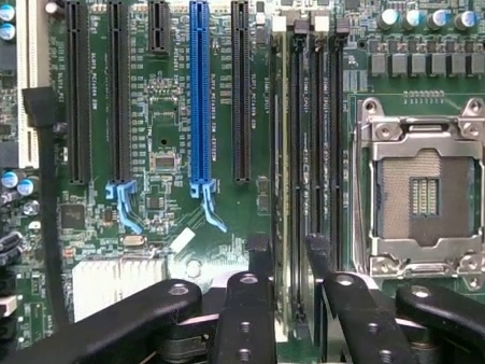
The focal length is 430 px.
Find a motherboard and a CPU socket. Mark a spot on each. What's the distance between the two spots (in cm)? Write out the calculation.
Motherboard: at (255, 81), depth ~ 21.8 cm
CPU socket: at (430, 181), depth ~ 22.0 cm
Offset across the image ~ 10.5 cm
Depth offset = 22.0 - 21.8 = 0.2 cm
Total distance = sqrt(offset across the image**2 + depth offset**2) = sqrt(10.5**2 + 0.2**2) = 10.5 cm
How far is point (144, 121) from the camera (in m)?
0.216
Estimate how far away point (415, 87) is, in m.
0.221
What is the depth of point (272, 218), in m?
0.219
